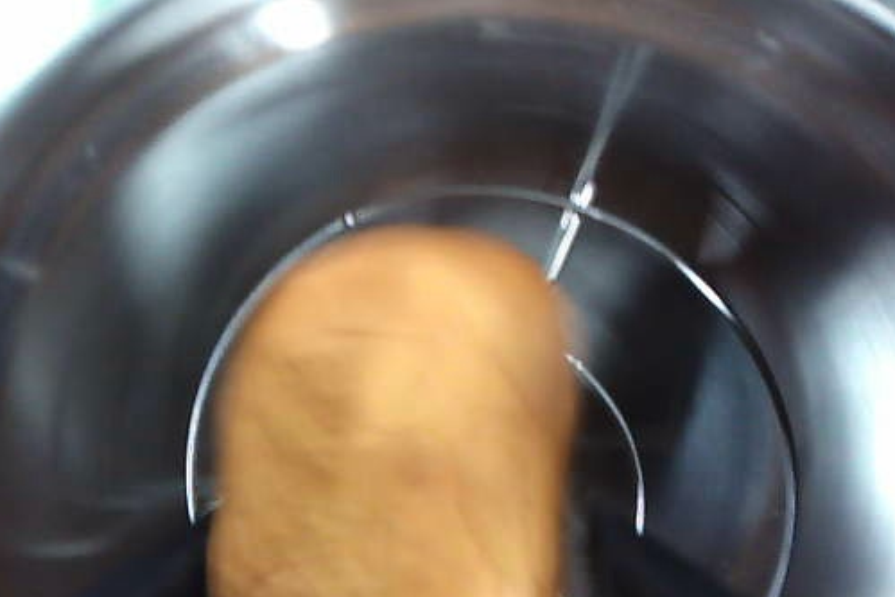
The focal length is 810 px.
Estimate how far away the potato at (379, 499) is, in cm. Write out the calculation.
True size ≈ 4.3 cm
Endpoints: (219, 499), (569, 499)
Apparent size = 569 - 219 = 350 px
Depth = focal length · true size / apparent size = 810 · 4.3 / 350 = 10.0 cm
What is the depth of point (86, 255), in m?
0.105
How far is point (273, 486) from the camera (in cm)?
9.4
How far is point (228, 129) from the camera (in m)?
0.102
